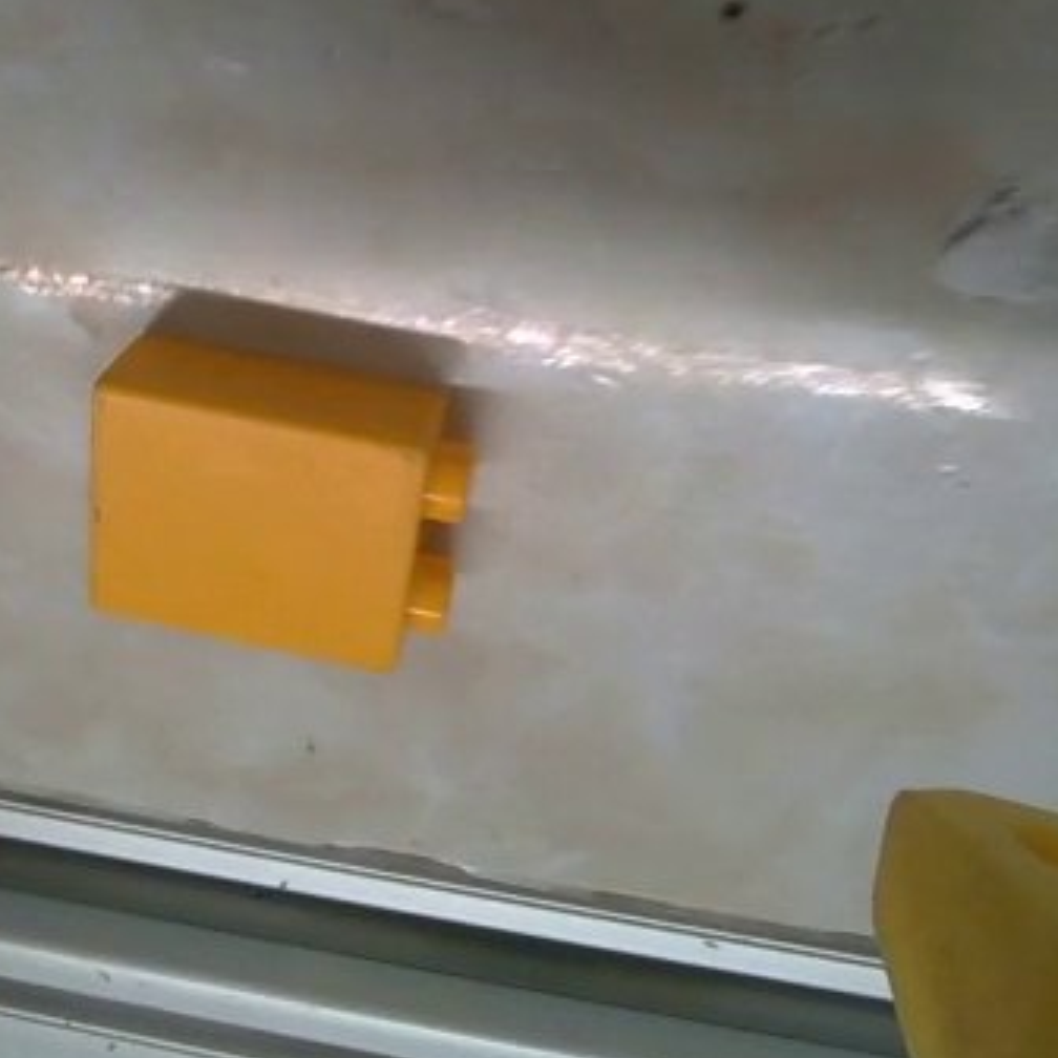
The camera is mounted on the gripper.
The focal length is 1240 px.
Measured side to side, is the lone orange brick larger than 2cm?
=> Yep
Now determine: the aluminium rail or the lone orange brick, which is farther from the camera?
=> The aluminium rail
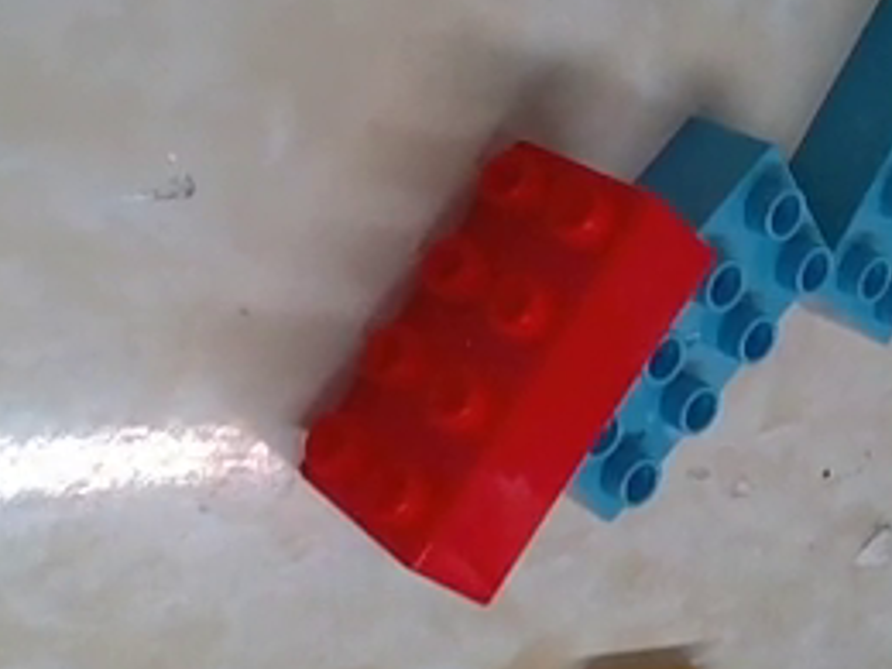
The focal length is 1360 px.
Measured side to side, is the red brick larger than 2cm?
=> Yep
